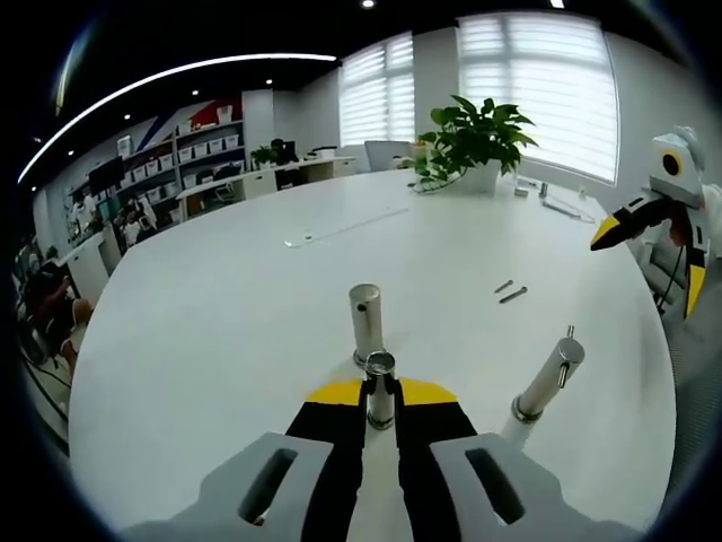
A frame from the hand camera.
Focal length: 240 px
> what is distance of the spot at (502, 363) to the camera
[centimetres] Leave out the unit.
16.7
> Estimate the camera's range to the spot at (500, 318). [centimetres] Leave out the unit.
21.2
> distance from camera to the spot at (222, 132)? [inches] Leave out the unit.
132.3
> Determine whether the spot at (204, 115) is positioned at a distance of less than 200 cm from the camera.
Nope
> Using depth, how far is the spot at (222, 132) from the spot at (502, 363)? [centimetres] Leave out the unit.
530.5
